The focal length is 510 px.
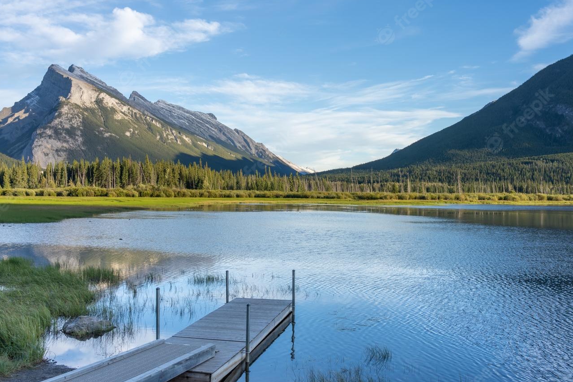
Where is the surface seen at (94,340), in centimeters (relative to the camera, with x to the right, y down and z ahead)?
(-685, 535, 1891)

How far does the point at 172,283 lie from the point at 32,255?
15128 millimetres

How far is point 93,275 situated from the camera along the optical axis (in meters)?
29.7

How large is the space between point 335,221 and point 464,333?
5728 cm

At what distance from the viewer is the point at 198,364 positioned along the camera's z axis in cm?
1501

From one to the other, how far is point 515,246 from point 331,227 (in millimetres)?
24188

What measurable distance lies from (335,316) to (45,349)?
1125 cm

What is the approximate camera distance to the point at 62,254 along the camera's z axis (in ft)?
126

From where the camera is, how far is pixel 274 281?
30.1 m

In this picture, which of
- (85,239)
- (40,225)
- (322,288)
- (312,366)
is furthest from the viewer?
(40,225)

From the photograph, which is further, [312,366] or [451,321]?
[451,321]

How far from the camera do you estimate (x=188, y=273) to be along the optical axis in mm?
31954

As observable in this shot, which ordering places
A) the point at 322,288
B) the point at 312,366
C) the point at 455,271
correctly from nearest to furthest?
the point at 312,366
the point at 322,288
the point at 455,271

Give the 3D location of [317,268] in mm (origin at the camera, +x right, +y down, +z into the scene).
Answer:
(2125, 5168, 34442)

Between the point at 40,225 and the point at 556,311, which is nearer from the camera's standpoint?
the point at 556,311

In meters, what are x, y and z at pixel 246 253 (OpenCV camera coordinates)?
(-3.17, 5.02, 41.66)

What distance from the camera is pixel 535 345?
18.1m

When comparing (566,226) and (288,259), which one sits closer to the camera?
(288,259)

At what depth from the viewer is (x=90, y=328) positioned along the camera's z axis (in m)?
19.8

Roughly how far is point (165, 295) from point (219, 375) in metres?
11.9

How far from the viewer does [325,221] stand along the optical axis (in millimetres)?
76867

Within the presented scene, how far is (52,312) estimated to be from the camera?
22.2 metres

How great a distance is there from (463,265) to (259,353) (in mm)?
22262
